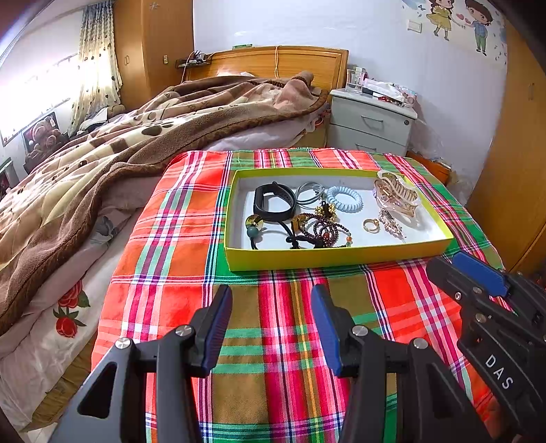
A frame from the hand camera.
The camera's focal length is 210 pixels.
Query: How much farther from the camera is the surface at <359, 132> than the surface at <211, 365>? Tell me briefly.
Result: Just about 31.0 in.
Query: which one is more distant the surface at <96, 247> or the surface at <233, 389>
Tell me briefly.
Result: Farther: the surface at <96, 247>
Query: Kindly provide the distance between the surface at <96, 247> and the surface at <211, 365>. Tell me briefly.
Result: ~16.3 in
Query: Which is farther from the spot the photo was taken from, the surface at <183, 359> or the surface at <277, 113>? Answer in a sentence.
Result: I'd go with the surface at <277, 113>.
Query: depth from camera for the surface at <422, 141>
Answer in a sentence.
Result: I'd estimate 36.4 in.
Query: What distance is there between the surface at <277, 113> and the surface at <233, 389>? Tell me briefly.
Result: Close to 28.8 in.
